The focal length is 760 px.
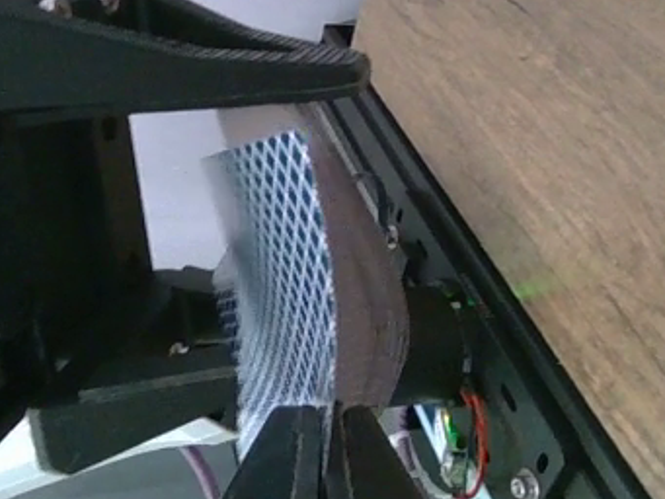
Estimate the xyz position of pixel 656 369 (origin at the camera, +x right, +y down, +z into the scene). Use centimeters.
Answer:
(12.5, 4.6, 30.4)

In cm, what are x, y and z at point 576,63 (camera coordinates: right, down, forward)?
(10.8, -8.3, 33.4)

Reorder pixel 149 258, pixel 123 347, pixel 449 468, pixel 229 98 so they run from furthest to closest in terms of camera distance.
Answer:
pixel 449 468 → pixel 149 258 → pixel 123 347 → pixel 229 98

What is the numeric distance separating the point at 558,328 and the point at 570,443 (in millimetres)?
50

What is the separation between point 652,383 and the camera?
30.7 centimetres

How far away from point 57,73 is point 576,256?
0.263 meters

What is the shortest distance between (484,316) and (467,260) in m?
0.037

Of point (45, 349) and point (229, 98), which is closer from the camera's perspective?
point (229, 98)

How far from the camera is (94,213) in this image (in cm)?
19.2

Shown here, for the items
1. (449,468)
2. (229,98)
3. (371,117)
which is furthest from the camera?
(371,117)

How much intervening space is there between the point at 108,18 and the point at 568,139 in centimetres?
23.6

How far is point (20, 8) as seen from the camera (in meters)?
0.136

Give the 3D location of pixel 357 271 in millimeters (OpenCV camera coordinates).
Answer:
(4, 3, 118)

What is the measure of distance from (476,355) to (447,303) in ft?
0.101

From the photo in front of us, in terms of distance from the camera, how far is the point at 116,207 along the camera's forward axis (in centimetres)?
19.9

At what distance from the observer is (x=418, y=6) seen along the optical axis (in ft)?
1.531

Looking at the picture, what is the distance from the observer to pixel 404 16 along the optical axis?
1.589ft

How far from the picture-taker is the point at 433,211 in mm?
459

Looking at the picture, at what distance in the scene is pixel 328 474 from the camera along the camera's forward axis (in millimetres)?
79

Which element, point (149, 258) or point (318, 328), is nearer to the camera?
point (318, 328)

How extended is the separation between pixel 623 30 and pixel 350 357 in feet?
0.803

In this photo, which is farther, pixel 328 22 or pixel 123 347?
pixel 328 22

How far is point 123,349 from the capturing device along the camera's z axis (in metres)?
0.187
